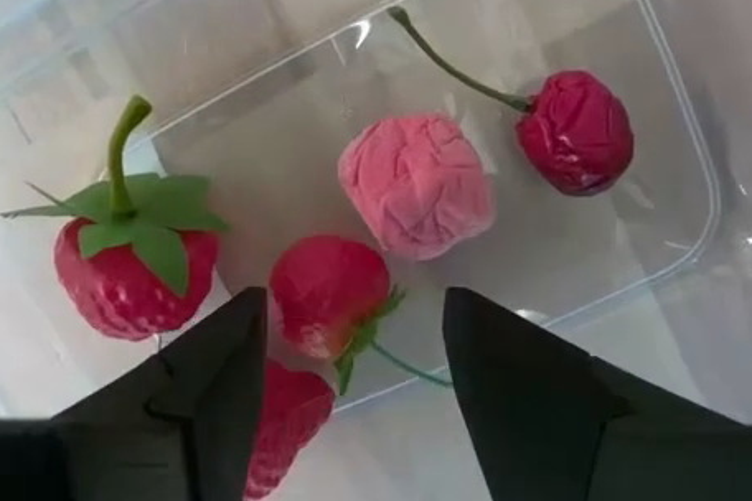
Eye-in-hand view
Prompt: Looking at this photo, which side of the small strawberry located at 330,292 holds the long stem located at 455,70, left or right?
Response: right

Prompt: If you listed the objects in the order a Hebrew reader scans a line, which comes first, the green leafy cap located at 164,256 or the small strawberry located at 330,292?
Response: the small strawberry

Prompt: From which side of the photo should a sideways-moving cover start so that the green leafy cap located at 164,256 stays visible longer than the long stem located at 455,70, right or left?
Response: right

